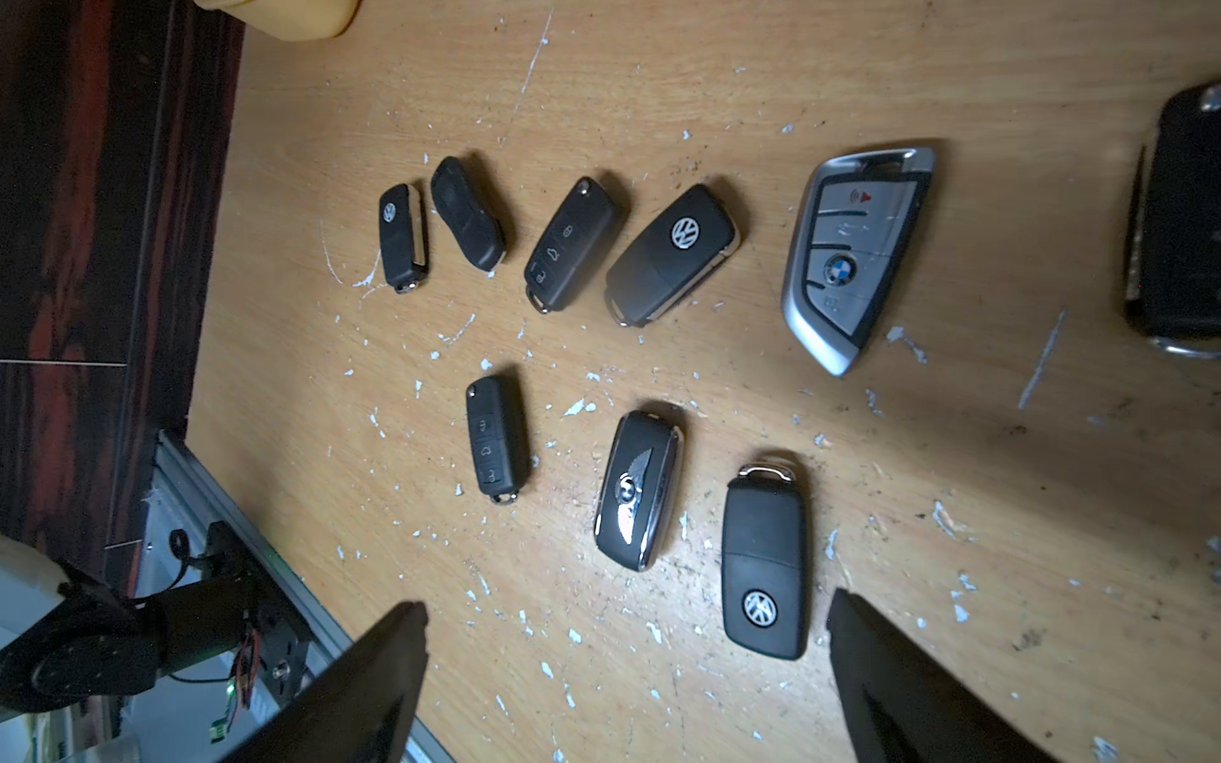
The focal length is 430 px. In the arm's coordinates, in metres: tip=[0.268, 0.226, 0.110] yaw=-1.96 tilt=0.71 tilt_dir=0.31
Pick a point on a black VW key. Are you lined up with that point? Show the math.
Black VW key: at (768, 568)
Where the gripper would land if lowered straight down: (728, 525)
Gap right in the picture ≈ 0.016 m
Gap up in the picture ≈ -0.012 m
Picture right, in the arm's axes = (cos(yaw), sin(yaw)) = (cos(-1.96), sin(-1.96)) = (-0.379, -0.925)
Picture up, in the arm's axes = (-sin(yaw), cos(yaw)) = (0.925, -0.379)
Move = gap right × picture right + gap up × picture up = 0.016 × (-0.379, -0.925) + (-0.012) × (0.925, -0.379) = (-0.017, -0.010) m
Target = tip + move = (0.268, 0.226) + (-0.017, -0.010) = (0.251, 0.216) m
Length of the move = √((-0.017)² + (-0.010)²) = 0.01972 m
Lined up (within 0.02 m)? 0.01972 < 0.02, so yes
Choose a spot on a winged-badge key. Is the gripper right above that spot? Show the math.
Winged-badge key: at (633, 488)
Where the gripper would land if lowered straight down: (728, 525)
Gap right in the picture ≈ -0.042 m
Gap up in the picture ≈ 0.011 m
Picture right, in the arm's axes = (cos(yaw), sin(yaw)) = (cos(-1.96), sin(-1.96)) = (-0.379, -0.925)
Picture up, in the arm's axes = (-sin(yaw), cos(yaw)) = (0.925, -0.379)
Move = gap right × picture right + gap up × picture up = -0.042 × (-0.379, -0.925) + 0.011 × (0.925, -0.379) = (0.026, 0.035) m
Target = tip + move = (0.268, 0.226) + (0.026, 0.035) = (0.294, 0.261) m
Length of the move = √(0.026² + 0.035²) = 0.044 m
Lined up (within 0.02 m)? 0.044 ≥ 0.02, so no
